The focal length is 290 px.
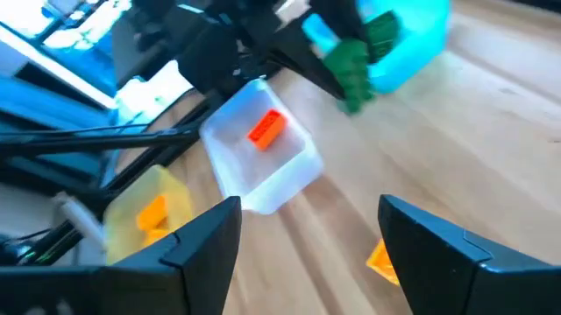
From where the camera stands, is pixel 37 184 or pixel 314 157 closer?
pixel 314 157

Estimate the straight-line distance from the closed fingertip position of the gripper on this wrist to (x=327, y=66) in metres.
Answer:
0.162

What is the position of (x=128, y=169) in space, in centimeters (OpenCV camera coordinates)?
(-33.9, 2.3, 60.9)

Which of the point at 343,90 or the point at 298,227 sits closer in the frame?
the point at 343,90

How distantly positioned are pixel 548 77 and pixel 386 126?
168mm

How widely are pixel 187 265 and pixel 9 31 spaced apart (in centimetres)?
371.5

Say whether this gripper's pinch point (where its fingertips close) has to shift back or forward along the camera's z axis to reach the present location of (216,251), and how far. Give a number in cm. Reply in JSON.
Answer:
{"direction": "back", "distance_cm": 3.1}

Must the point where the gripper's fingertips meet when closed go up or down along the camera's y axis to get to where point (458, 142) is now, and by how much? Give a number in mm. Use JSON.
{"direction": "up", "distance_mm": 37}

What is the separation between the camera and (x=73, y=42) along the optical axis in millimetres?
2913

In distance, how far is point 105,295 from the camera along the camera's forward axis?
1.49 inches

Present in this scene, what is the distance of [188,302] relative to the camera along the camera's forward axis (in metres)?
0.063

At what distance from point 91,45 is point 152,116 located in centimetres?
306.4

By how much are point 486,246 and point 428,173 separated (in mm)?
269

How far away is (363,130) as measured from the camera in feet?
1.248

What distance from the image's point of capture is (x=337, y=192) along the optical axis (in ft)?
1.165

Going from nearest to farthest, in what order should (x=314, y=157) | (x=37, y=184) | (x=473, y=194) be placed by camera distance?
(x=473, y=194) < (x=314, y=157) < (x=37, y=184)

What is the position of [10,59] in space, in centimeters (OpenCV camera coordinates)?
(-250.4, -90.7, 256.0)

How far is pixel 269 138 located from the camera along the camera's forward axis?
45.0cm

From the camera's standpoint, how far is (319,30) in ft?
1.331

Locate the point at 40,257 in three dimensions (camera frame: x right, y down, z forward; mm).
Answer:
(-542, 219, 621)

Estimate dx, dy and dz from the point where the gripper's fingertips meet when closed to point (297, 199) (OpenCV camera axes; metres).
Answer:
(0.006, 0.037, 0.270)

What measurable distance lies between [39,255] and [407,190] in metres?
0.769

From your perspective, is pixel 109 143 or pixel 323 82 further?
pixel 109 143

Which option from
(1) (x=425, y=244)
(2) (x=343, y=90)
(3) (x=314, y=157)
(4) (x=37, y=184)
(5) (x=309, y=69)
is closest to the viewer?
(1) (x=425, y=244)

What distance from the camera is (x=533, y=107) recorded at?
0.289m

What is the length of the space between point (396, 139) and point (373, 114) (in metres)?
0.054

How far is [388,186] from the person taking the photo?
0.326 m
